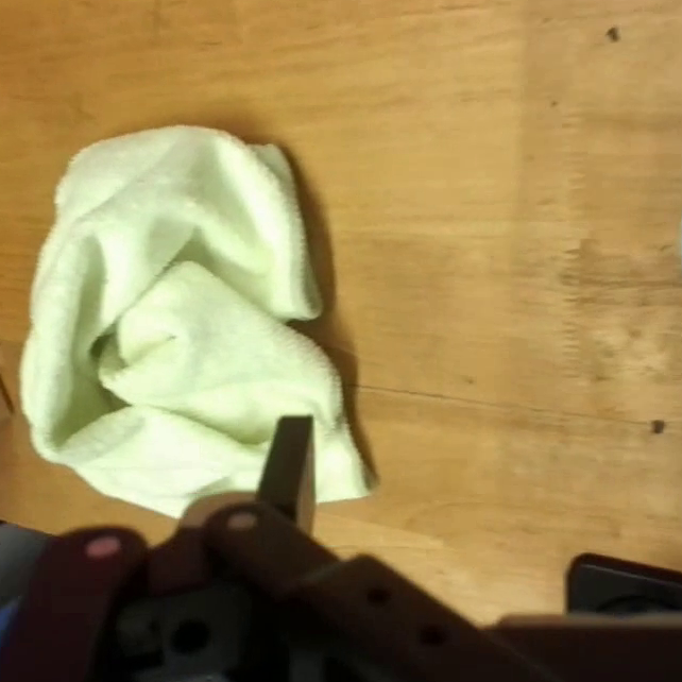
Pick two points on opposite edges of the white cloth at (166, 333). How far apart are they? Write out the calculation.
True span ≈ 12.1 cm
Opposite edges: (22, 369), (318, 297)
Span in pixels = √((318 − 22)² + (369 − 297)²) = 305 px
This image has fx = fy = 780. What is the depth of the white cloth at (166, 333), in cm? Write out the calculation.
Distance from the camera = focal length × true span / span in pixels = 780 × 12.1 / 305 = 30.9 cm
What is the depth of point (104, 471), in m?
0.352
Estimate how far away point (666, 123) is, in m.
0.252
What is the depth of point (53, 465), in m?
0.496
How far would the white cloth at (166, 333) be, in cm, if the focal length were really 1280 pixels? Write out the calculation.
Distance from the camera = focal length × true span / span in pixels = 1280 × 12.1 / 305 = 50.8 cm
